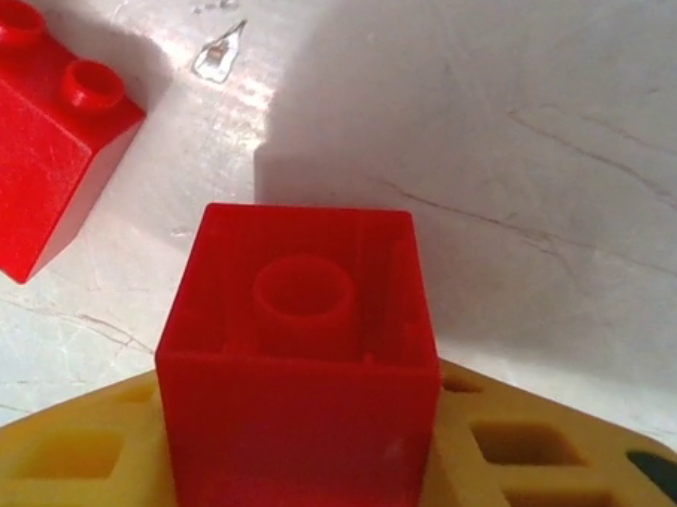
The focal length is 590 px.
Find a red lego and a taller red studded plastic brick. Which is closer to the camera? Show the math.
Red lego: at (15, 133), depth ≈ 9.0 cm
Taller red studded plastic brick: at (294, 416), depth ≈ 6.7 cm
Comparison: 6.7 < 9.0
Closer: taller red studded plastic brick
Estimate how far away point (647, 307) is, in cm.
8.7
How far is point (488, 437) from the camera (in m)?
0.071
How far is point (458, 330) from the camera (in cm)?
10.0
